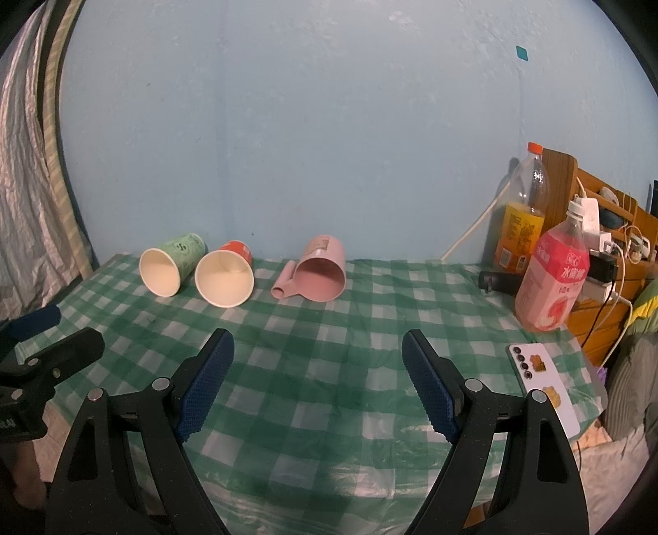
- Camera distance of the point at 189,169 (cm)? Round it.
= 42
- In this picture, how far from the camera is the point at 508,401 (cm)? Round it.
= 6
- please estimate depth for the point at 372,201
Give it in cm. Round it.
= 43
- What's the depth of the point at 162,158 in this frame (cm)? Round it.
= 41
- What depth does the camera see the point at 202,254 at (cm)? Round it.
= 46
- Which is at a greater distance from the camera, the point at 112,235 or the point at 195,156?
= point at 112,235
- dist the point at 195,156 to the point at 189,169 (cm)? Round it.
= 3
